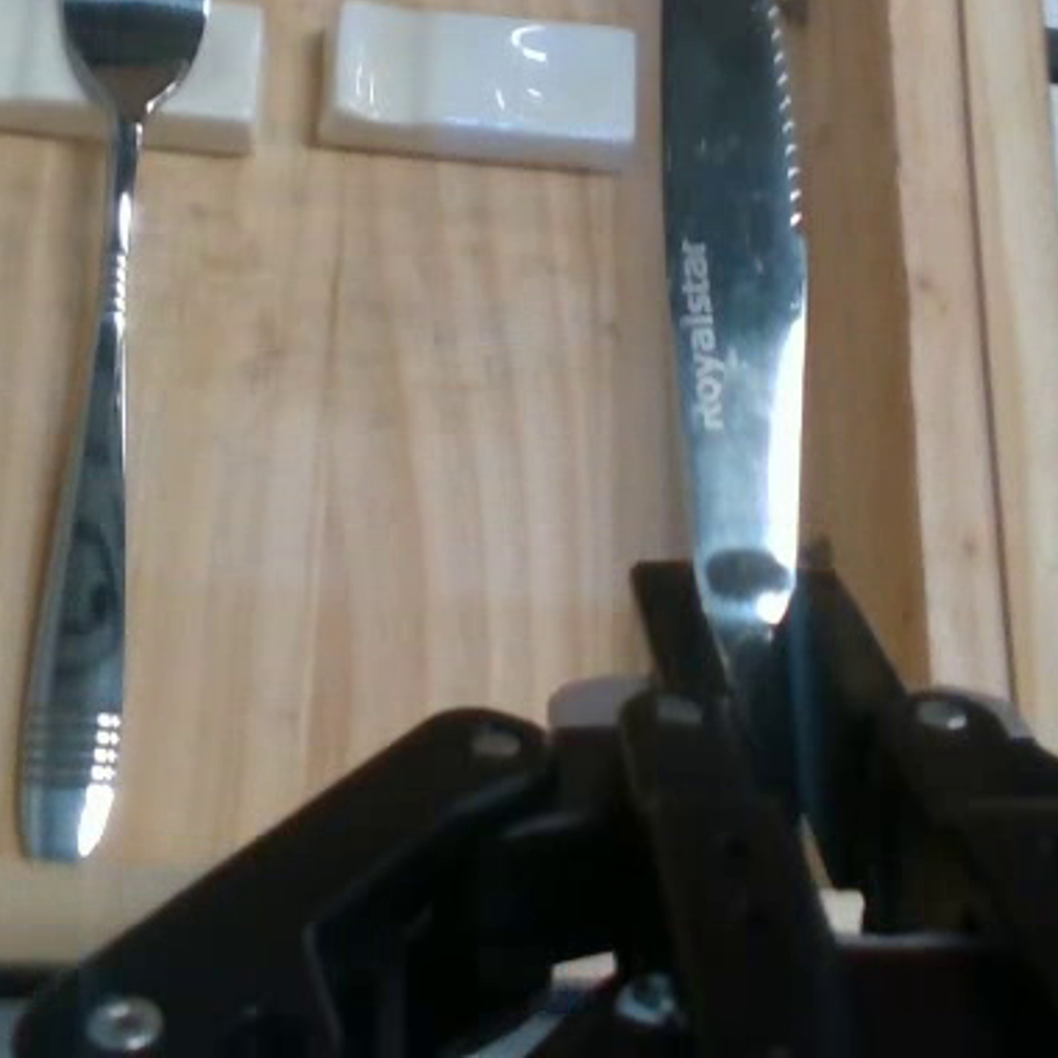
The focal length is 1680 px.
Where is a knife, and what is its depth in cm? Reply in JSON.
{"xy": [733, 243], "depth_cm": 18.2}
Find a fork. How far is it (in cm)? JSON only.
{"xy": [135, 26], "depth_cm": 38.5}
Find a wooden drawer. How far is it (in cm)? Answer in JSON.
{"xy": [407, 480], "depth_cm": 38.6}
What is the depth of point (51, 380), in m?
0.378
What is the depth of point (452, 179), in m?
0.410
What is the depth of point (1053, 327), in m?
0.317
